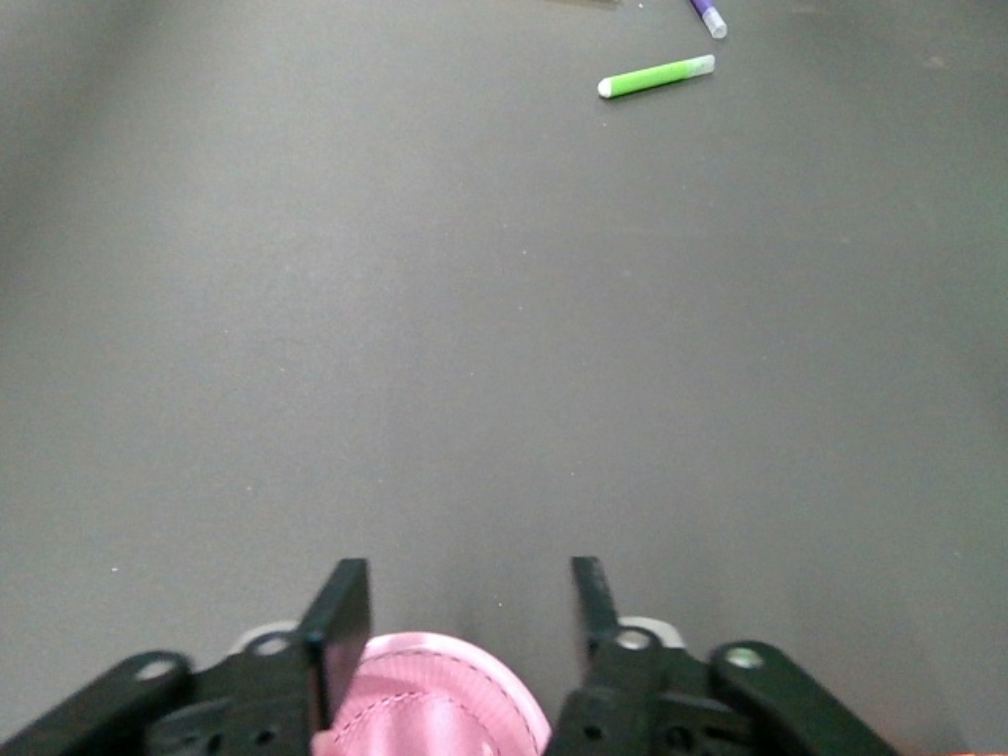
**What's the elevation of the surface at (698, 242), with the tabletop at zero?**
The surface at (698, 242) is 0.0 centimeters above the tabletop.

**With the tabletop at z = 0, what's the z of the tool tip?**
The tool tip's height over the tabletop is 12.9 centimeters.

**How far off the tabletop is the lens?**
The lens's height over the tabletop is 30.0 centimeters.

